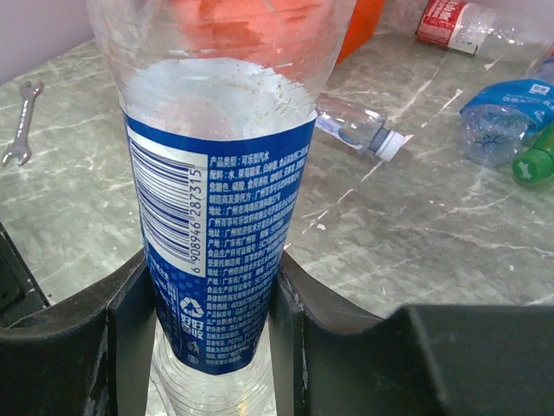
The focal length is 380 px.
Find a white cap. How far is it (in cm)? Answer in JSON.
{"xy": [393, 142], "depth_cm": 40.2}
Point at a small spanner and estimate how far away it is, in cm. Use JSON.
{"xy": [18, 149], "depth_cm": 49.1}
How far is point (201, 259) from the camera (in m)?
0.096
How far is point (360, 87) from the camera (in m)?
0.508
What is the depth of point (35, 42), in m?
0.595
